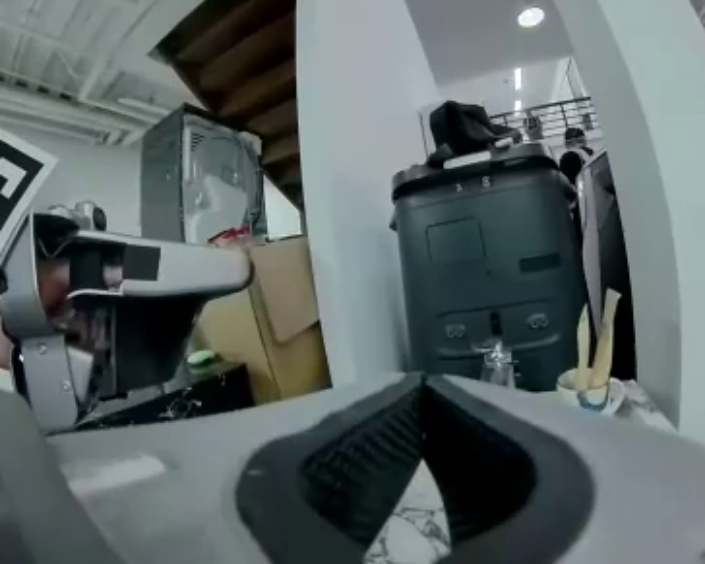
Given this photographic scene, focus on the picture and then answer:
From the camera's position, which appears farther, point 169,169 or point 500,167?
point 169,169

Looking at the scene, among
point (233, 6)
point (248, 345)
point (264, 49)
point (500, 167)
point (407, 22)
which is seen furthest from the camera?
point (407, 22)

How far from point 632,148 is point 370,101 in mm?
1128

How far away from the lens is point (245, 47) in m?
1.624

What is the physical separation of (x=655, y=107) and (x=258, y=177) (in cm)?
189.3

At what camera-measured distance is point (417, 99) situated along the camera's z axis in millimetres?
2010

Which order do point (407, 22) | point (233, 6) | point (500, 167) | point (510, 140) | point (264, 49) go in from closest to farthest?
1. point (510, 140)
2. point (500, 167)
3. point (233, 6)
4. point (264, 49)
5. point (407, 22)

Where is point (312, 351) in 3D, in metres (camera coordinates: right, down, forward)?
(-0.125, 0.217, 0.931)

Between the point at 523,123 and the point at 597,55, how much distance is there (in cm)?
582.3

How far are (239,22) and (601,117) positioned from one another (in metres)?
2.114

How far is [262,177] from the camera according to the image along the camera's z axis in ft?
5.881

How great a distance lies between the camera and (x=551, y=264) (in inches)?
26.11

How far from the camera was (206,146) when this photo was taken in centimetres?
144.2

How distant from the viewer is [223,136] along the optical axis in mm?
1540

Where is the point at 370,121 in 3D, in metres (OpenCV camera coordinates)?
(0.060, -0.706, 1.168)

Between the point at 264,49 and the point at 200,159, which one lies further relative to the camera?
the point at 264,49

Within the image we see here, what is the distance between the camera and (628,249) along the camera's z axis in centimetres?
48.6

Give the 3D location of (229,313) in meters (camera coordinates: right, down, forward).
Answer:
(-0.346, 0.092, 0.832)

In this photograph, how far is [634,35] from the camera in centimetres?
24.3

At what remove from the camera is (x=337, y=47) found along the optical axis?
94.1 centimetres

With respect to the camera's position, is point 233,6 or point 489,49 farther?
point 489,49

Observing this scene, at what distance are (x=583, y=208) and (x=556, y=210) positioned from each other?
0.502 m

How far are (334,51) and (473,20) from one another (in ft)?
17.029
